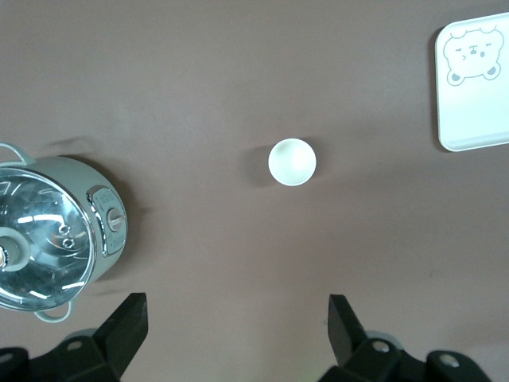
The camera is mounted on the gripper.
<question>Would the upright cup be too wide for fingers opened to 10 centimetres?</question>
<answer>no</answer>
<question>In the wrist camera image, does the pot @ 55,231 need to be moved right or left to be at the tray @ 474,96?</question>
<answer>right</answer>
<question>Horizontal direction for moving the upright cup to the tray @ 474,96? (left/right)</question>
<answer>right</answer>
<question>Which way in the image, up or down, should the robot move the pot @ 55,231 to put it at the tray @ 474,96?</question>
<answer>up</answer>
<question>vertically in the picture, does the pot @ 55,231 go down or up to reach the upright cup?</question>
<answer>up</answer>
